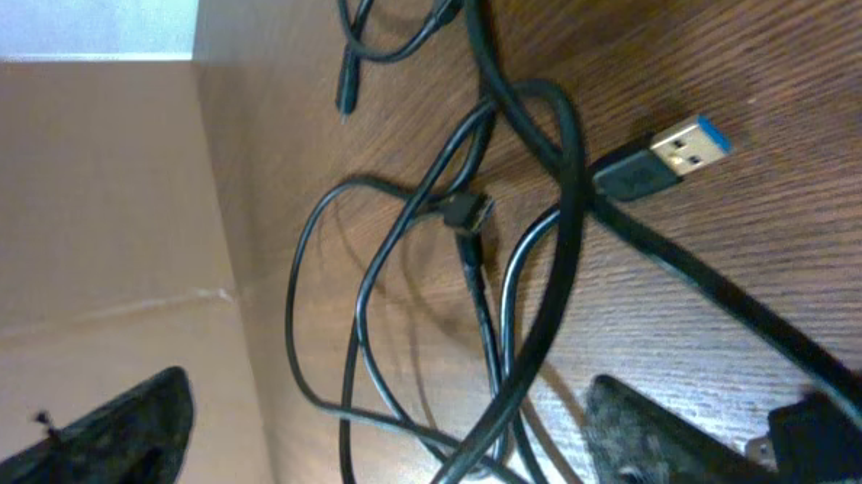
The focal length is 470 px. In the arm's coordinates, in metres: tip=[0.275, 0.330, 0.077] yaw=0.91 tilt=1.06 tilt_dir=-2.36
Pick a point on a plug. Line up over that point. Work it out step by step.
Plug: pixel (645, 167)
Spot straight below the gripper: (660, 296)
Offset right in the image ≈ -0.005 m
Offset up in the image ≈ 0.038 m
Image right, in the arm's axes = (cos(yaw), sin(yaw)) = (cos(0.91), sin(0.91)) = (0.614, 0.790)
Image up, in the arm's axes = (-sin(yaw), cos(yaw)) = (-0.790, 0.614)
Move = offset right × image right + offset up × image up = -0.005 × (0.614, 0.790) + 0.038 × (-0.790, 0.614) = (-0.033, 0.019) m
New position = tip + move = (0.275, 0.330) + (-0.033, 0.019) = (0.242, 0.349) m
Length of the move = √((-0.033)² + 0.019²) = 0.038 m
Already lined up (within 0.02 m)? 0.038 ≥ 0.02, so no
